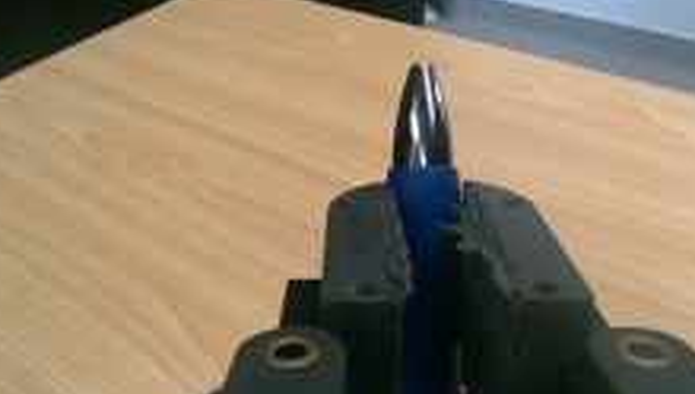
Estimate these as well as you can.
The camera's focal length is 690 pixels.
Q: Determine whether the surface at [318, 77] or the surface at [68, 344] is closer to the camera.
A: The surface at [68, 344].
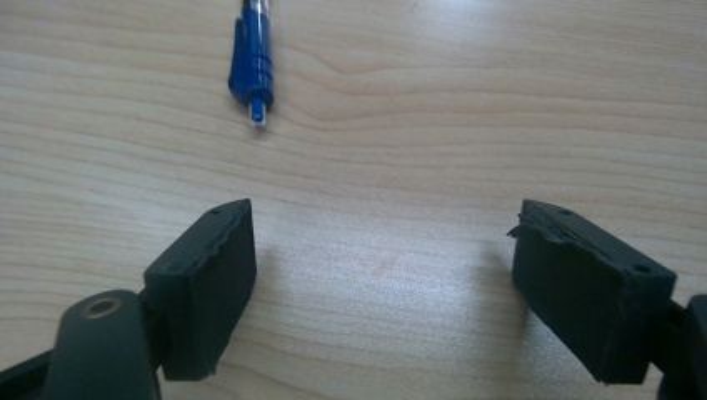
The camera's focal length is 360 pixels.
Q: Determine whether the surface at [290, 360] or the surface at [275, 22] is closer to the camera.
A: The surface at [290, 360].
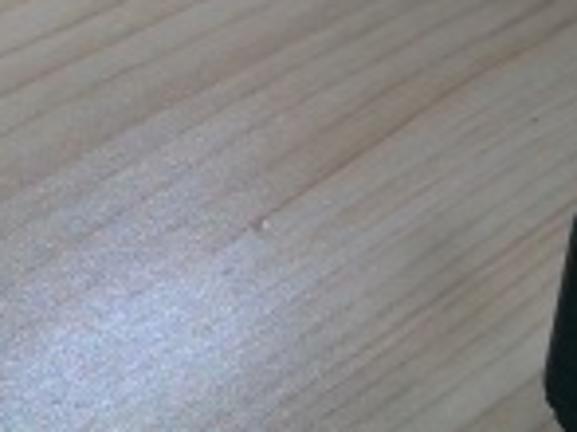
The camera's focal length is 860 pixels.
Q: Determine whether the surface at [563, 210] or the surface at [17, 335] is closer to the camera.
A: The surface at [17, 335].
